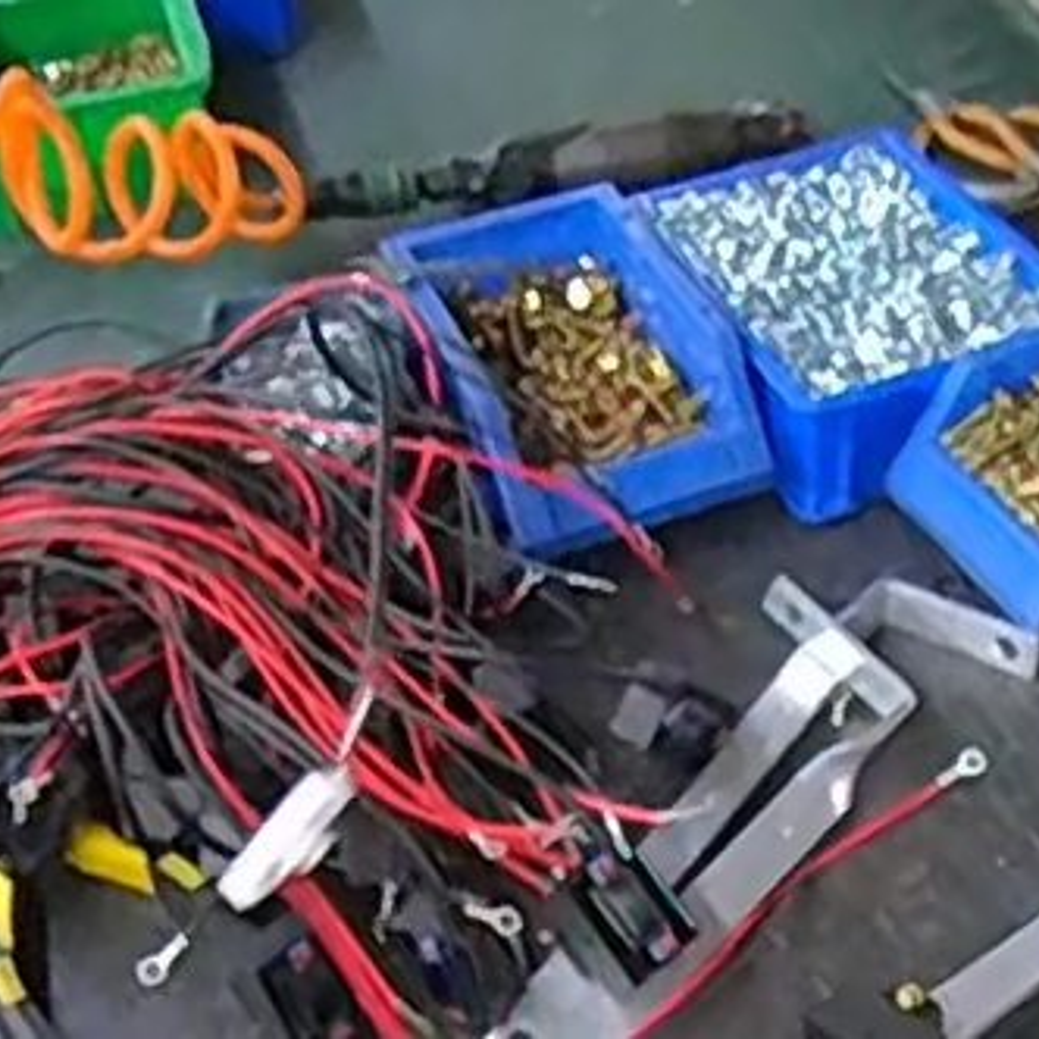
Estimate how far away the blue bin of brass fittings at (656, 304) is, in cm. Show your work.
Edges: (516, 205), (661, 525)
True span ≈ 15.3 cm
Span in the image = √((661 - 516)² + (525 - 205)²) = 351 px
Focal length ≈ 1780 px
Distance = focal length · true span / span in the image = 1780 · 15.3 / 351 = 77.6 cm
